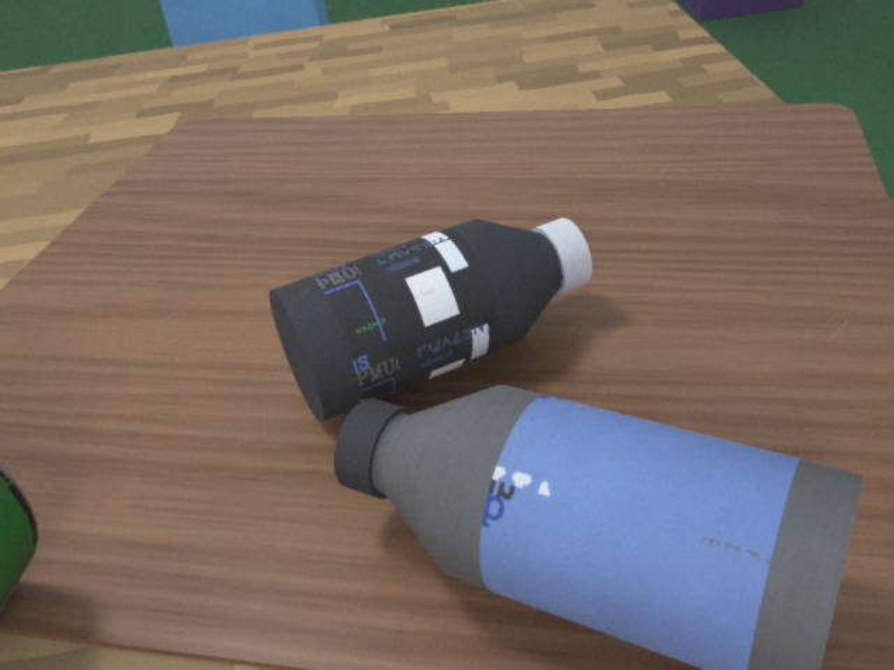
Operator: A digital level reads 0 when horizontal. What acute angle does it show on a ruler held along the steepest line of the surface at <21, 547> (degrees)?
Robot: 74
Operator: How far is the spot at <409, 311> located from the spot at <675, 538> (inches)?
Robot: 5.5
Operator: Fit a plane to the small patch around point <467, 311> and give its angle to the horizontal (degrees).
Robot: 69
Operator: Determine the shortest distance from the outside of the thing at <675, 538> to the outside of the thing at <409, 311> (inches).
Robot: 1.0
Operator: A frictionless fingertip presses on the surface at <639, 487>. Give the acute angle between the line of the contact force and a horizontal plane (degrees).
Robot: 69
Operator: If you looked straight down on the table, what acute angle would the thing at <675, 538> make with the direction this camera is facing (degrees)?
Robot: 57
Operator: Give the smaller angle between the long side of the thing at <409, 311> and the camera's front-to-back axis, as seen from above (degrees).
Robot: 68
